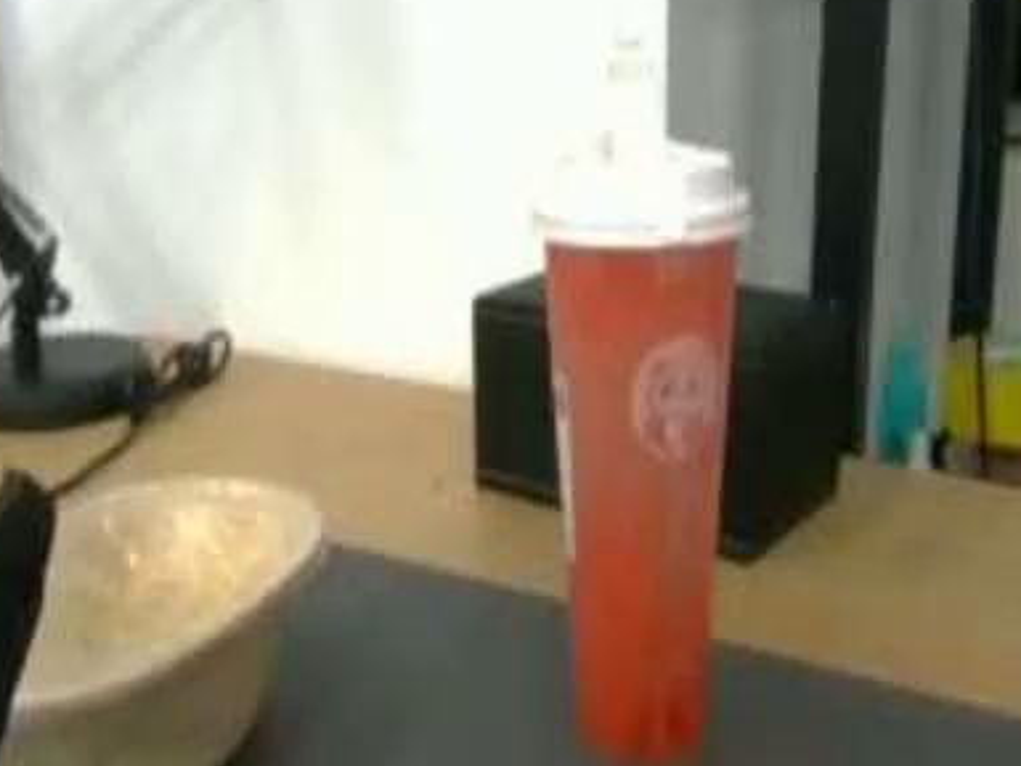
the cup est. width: 7.0 cm.
